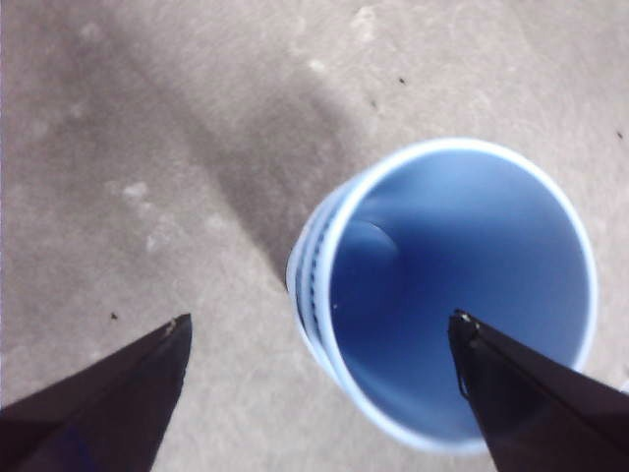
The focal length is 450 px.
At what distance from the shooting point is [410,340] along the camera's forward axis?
0.201m

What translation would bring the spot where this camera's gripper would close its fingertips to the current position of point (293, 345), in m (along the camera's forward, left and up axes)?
(0.136, 0.018, -0.034)

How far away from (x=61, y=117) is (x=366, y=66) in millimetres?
177

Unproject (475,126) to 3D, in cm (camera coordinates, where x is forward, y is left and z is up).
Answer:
(29.3, -10.0, 7.2)

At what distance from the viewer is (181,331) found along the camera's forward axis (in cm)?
12.0

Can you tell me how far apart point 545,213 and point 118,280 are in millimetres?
208

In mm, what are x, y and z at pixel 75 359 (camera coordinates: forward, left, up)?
(234, 128, -64)

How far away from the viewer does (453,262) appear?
0.191 metres

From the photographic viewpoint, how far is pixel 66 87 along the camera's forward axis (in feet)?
0.794

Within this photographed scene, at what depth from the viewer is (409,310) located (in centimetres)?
22.3

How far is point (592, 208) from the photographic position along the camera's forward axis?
0.308m

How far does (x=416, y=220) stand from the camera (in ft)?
0.689

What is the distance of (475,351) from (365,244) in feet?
0.467

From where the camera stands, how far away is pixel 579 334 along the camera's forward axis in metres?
0.129

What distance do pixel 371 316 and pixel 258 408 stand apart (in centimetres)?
8.3

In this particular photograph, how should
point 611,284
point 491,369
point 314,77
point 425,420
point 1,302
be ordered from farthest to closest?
1. point 611,284
2. point 314,77
3. point 1,302
4. point 425,420
5. point 491,369

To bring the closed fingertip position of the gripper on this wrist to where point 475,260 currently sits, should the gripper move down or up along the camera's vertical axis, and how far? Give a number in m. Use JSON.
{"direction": "up", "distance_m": 0.020}

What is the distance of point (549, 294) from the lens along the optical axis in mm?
141

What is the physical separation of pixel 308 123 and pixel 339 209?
0.531ft

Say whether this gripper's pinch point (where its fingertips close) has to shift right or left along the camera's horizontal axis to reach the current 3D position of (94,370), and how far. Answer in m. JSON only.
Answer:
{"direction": "left", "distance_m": 0.049}

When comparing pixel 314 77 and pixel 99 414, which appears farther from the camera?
pixel 314 77

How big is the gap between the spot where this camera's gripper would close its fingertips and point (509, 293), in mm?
73

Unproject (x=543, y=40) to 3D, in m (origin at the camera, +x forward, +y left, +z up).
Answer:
(0.309, -0.153, 0.135)

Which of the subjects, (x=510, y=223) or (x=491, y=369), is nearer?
(x=491, y=369)

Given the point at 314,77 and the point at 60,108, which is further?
the point at 314,77

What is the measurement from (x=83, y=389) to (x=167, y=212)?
0.562ft

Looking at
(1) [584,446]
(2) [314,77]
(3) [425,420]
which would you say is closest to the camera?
(1) [584,446]
